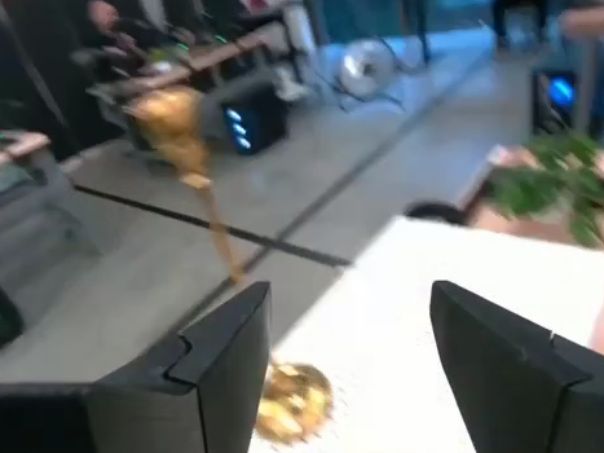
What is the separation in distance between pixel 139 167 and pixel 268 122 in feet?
4.822

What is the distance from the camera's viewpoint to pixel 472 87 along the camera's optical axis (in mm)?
3658

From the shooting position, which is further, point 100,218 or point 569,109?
point 100,218

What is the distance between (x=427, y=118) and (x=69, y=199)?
2691mm

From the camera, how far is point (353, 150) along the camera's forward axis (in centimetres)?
322.1

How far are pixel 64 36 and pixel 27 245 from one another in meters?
1.976

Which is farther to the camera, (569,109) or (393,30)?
(393,30)

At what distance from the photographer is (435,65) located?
176.81 inches

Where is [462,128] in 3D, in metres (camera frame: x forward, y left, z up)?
(3.027, -1.175, 0.713)

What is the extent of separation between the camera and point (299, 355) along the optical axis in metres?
0.398

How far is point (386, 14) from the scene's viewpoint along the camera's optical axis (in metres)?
4.455

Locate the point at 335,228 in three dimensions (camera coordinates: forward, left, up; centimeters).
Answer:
(239.0, -19.4, -1.2)

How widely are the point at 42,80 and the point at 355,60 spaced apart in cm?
283.3

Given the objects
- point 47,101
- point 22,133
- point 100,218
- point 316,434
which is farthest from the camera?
point 47,101

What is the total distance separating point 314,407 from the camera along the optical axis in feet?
1.083

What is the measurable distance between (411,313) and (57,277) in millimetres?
2924

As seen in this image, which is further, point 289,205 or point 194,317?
point 289,205

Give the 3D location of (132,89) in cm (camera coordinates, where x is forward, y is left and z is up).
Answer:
(306.0, 121.7, 98.2)

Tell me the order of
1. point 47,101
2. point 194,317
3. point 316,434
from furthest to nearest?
point 47,101
point 194,317
point 316,434

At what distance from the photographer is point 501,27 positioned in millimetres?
3850

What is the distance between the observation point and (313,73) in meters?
4.304

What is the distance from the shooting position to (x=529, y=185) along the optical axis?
0.597m

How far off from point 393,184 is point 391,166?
0.839ft
